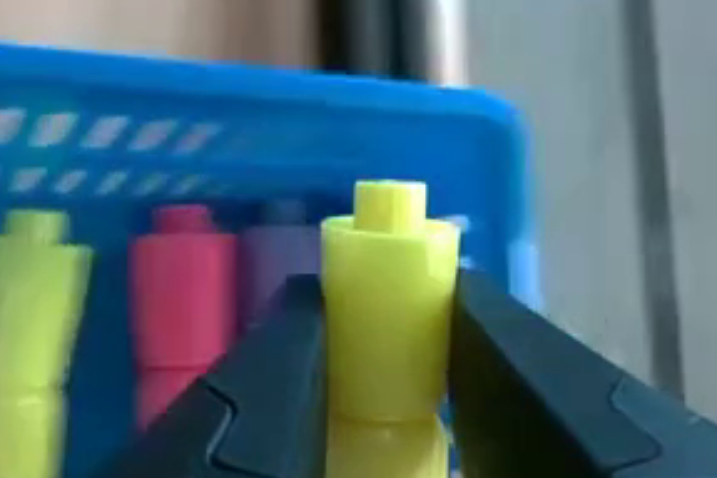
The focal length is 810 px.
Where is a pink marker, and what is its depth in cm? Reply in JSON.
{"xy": [185, 255], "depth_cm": 14.3}
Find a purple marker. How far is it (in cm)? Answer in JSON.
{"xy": [280, 247], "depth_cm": 15.0}
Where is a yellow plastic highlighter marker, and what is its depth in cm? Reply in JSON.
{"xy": [23, 292], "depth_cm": 11.4}
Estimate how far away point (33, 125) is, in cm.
11.0
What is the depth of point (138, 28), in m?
0.162
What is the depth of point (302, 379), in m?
0.074
